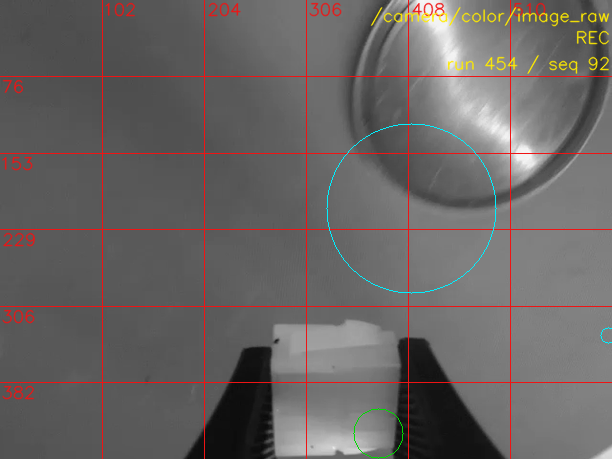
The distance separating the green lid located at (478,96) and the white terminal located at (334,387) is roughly 13.3 cm.
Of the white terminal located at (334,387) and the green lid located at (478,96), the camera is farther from the green lid.
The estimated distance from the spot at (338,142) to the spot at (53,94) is 9.9 cm.
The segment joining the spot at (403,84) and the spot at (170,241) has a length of 10.4 cm.
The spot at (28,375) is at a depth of 24.3 cm.
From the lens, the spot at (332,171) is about 21.5 cm away.
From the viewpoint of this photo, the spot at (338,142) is 21.1 cm away.
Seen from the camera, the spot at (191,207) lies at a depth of 21.7 cm.
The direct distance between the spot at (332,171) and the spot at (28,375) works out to 15.2 cm.
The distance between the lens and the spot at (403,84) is 20.2 cm.
